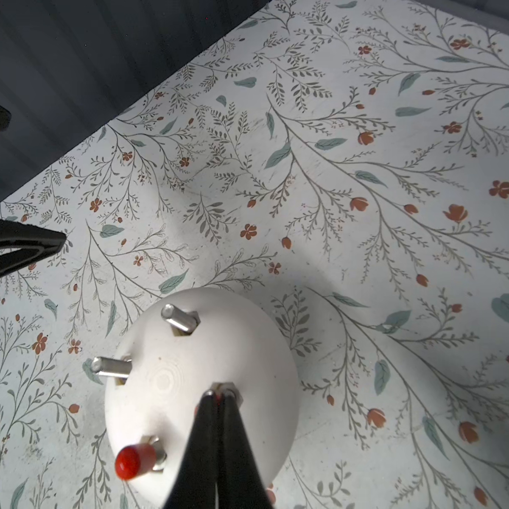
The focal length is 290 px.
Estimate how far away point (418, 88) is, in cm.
29.7
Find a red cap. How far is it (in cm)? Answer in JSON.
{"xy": [135, 460], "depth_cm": 11.1}
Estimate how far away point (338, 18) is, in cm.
37.4
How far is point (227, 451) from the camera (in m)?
0.068
